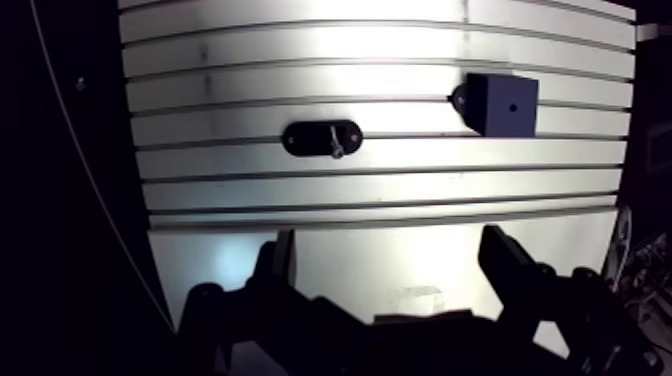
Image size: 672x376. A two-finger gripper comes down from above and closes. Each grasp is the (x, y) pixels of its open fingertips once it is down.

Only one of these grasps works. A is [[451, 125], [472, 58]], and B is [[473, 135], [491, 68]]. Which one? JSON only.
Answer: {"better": "B", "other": "slips"}

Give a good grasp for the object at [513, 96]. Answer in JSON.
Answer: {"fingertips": [[473, 134], [496, 69]]}

